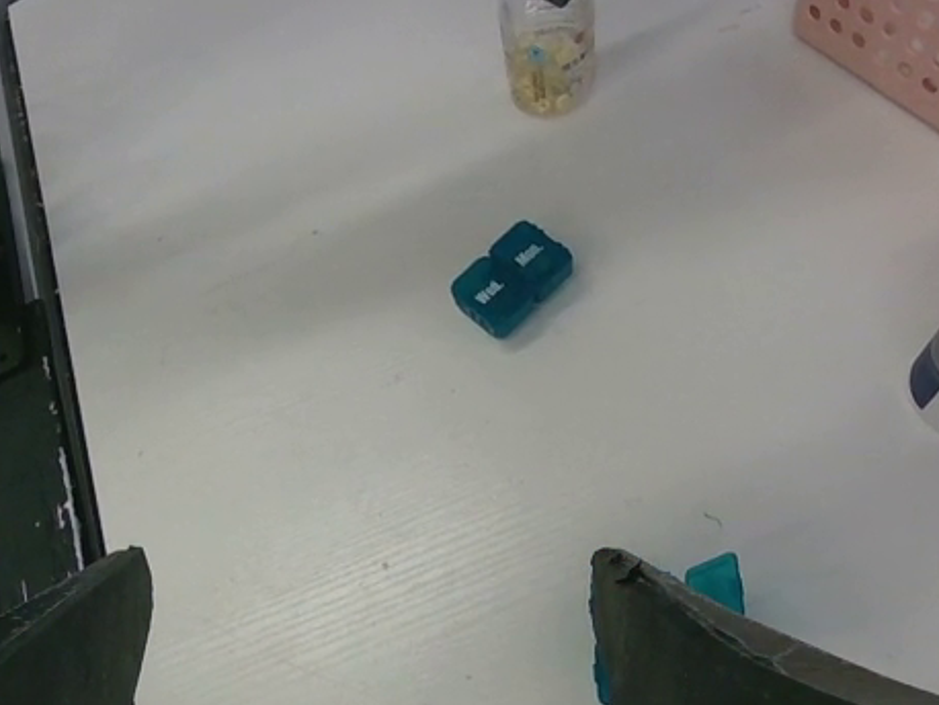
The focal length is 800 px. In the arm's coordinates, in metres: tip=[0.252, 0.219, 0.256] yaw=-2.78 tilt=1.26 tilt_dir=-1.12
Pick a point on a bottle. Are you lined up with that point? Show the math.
Bottle: at (546, 15)
Where the gripper would land if lowered vertically: (500, 690)
Gap right in the image ≈ 0.049 m
Gap up in the image ≈ 0.333 m
Image right, in the arm's axes = (cos(yaw), sin(yaw)) = (cos(-2.78), sin(-2.78)) = (-0.935, -0.354)
Image up, in the arm's axes = (-sin(yaw), cos(yaw)) = (0.354, -0.935)
Move = gap right · image right + gap up · image up = 0.049 · (-0.935, -0.354) + 0.333 · (0.354, -0.935) = (0.072, -0.329) m
Target = tip + move = (0.252, 0.219) + (0.072, -0.329) = (0.324, -0.110) m
Distance to move = √(0.072² + (-0.329)²) = 0.337 m
Lined up (within 0.02 m)? 0.337 ≥ 0.02, so no
